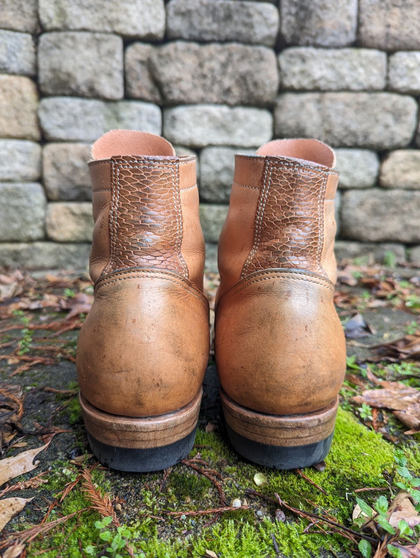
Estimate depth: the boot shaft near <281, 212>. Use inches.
12.2
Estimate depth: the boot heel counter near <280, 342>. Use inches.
11.5
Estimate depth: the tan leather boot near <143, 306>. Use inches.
11.5
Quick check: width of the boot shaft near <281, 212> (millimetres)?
73
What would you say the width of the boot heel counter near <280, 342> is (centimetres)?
8.0
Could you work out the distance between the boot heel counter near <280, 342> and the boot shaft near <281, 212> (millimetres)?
83
